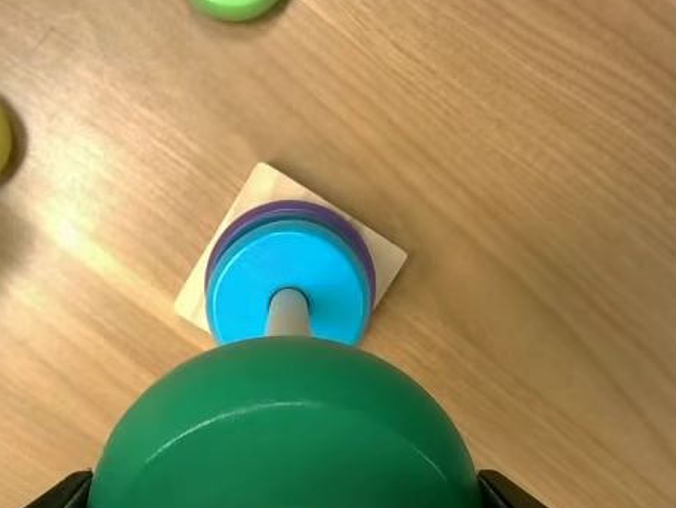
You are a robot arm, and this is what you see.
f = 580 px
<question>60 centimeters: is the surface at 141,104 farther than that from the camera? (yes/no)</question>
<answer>no</answer>
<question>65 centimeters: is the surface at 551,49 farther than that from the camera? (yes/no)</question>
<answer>no</answer>
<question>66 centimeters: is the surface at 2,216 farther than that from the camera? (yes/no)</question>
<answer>no</answer>
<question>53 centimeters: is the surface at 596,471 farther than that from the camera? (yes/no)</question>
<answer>no</answer>
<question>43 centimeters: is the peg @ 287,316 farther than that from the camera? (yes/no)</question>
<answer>no</answer>
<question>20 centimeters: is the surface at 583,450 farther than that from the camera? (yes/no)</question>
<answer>yes</answer>
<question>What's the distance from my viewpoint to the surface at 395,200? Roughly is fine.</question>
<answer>30 centimeters</answer>
